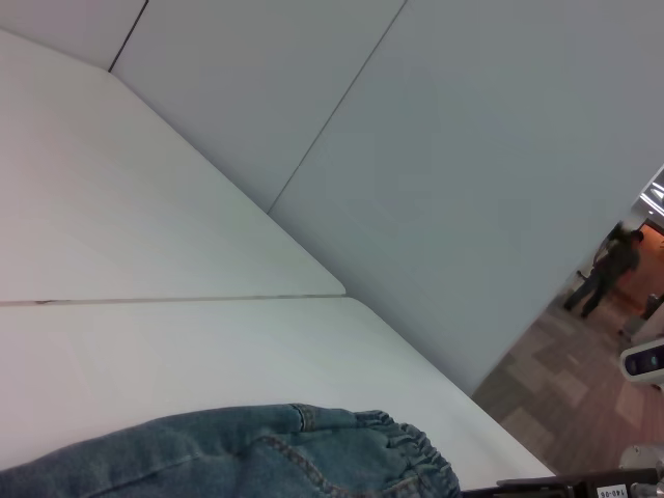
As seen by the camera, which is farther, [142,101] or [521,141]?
[142,101]

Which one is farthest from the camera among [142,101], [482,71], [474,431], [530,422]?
[530,422]

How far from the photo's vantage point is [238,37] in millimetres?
937

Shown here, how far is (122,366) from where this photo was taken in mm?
410

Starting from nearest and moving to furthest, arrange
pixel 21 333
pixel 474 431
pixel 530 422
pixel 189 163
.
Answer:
pixel 21 333, pixel 474 431, pixel 189 163, pixel 530 422

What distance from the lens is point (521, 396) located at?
3.276m

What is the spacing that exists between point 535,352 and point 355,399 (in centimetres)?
399.0

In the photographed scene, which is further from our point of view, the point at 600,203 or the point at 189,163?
the point at 189,163

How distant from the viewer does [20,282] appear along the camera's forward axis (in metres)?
0.422

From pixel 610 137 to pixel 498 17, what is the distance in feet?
0.636

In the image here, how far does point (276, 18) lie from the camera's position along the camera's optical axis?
90.3 cm

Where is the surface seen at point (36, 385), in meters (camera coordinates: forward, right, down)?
(0.351, -0.158, 0.073)

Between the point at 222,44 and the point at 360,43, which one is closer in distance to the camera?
the point at 360,43

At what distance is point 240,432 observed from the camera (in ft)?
1.206

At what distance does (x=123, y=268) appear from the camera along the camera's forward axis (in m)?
0.522

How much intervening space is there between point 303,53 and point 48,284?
0.559m

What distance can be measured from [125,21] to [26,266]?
2.336 ft

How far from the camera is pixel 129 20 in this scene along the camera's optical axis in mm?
1035

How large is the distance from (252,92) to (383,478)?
25.35 inches

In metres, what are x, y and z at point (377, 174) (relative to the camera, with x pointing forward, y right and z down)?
(0.833, 0.069, -0.103)

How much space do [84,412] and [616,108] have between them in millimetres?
629

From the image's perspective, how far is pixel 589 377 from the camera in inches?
179.15

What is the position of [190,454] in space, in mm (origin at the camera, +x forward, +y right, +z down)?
(340, -72, 108)
